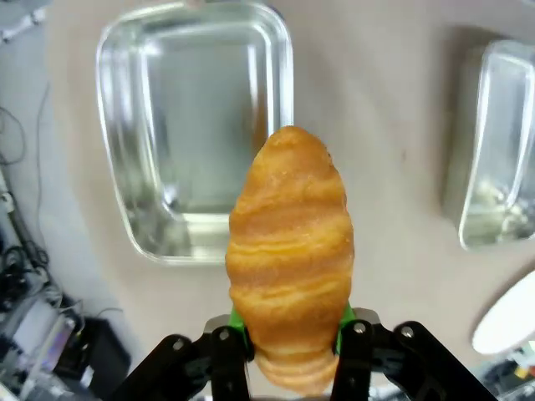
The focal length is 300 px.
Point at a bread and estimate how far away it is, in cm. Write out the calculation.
Pixel: (290, 254)
Opposite edges: (227, 254), (352, 266)
Span in the image = √((352 - 227)² + (266 - 254)²) = 126 px
Physical span ≈ 4.7 cm
Depth = focal length · physical span / span in the image = 300 · 4.7 / 126 = 11.2 cm
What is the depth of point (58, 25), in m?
0.19
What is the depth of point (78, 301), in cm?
162.2
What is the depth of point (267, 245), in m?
0.11
